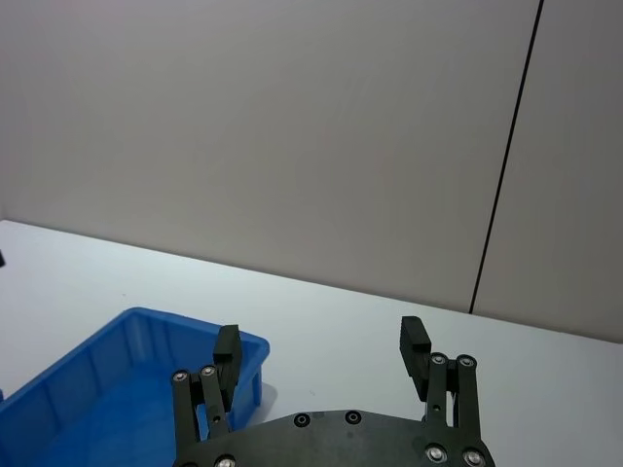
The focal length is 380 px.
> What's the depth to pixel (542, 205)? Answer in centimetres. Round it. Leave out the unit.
47
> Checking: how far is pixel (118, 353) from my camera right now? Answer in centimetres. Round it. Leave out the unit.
42
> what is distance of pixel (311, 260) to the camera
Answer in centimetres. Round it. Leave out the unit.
63
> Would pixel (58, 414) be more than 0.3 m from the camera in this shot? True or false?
true
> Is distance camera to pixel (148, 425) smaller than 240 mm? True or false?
false
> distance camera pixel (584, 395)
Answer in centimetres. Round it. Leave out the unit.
43
